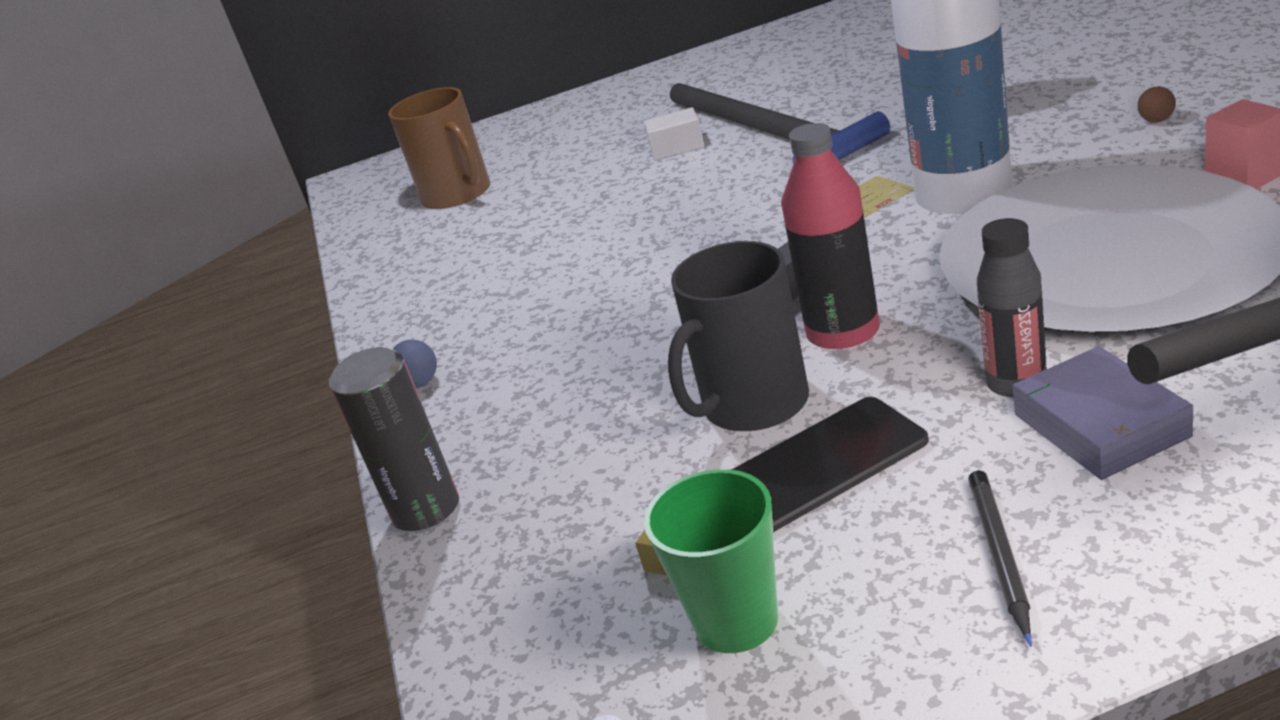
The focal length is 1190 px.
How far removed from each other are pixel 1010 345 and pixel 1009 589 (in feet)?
0.66

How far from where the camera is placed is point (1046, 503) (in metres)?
0.74

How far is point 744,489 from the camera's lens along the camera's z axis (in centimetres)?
69.8

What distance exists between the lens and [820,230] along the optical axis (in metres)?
0.88

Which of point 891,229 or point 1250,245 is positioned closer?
point 1250,245

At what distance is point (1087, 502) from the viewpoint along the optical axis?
737mm

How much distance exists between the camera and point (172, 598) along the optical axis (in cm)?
233.3

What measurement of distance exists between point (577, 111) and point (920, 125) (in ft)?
1.93

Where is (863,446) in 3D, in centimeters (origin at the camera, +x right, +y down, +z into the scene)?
(15.4, 6.0, 81.9)

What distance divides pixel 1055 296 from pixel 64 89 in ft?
10.29

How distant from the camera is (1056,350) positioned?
2.862 feet

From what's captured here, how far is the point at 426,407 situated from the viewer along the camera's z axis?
1011 millimetres

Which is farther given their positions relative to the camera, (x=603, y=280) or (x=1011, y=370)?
(x=603, y=280)

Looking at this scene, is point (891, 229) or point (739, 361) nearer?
point (739, 361)

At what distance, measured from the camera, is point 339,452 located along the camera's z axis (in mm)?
2631

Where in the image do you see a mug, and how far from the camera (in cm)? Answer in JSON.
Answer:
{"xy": [738, 337], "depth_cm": 83.2}

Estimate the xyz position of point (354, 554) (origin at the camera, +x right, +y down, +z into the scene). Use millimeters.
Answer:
(-555, 378, 2314)

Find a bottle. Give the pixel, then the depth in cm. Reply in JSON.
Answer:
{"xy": [1010, 306], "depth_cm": 79.8}

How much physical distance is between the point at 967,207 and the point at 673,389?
39.0 centimetres
